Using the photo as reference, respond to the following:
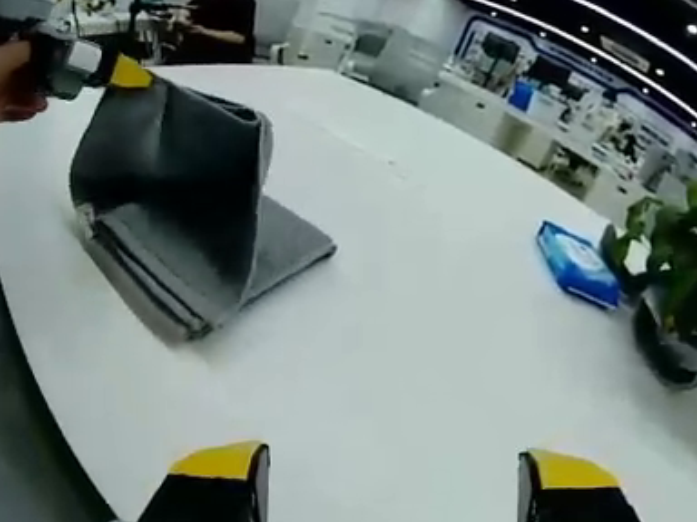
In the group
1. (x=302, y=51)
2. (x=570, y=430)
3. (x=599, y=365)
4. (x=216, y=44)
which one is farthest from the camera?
(x=302, y=51)

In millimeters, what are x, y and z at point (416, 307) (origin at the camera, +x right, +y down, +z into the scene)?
(65, 44, 361)

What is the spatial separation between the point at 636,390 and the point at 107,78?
62.4 cm

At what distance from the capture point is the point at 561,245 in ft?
1.707

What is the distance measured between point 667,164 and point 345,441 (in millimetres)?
3821

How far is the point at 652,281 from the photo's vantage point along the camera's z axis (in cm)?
40.8

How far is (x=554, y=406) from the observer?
29.6 cm

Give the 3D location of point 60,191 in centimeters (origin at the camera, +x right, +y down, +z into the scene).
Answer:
(-32.7, -7.9, 33.7)

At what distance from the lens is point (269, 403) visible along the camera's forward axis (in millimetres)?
237

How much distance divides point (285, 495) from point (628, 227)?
613 millimetres

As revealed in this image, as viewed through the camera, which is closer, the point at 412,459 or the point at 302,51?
the point at 412,459

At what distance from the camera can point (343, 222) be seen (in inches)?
17.56

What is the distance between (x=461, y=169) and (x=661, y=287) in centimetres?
47.1

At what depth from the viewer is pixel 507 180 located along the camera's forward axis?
0.809 metres

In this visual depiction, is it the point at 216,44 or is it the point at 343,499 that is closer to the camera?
the point at 343,499

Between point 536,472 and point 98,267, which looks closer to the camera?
point 536,472

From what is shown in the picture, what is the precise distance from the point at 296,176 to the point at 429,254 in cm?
20.6

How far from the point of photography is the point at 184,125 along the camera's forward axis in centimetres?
29.0

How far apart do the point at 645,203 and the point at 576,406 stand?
1.316ft

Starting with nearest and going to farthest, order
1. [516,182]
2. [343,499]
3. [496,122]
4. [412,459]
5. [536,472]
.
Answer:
[536,472] < [343,499] < [412,459] < [516,182] < [496,122]

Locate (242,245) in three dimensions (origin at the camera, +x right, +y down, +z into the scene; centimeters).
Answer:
(-8.0, -1.2, 27.9)

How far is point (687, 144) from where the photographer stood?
146.30 inches

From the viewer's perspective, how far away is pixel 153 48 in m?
1.827
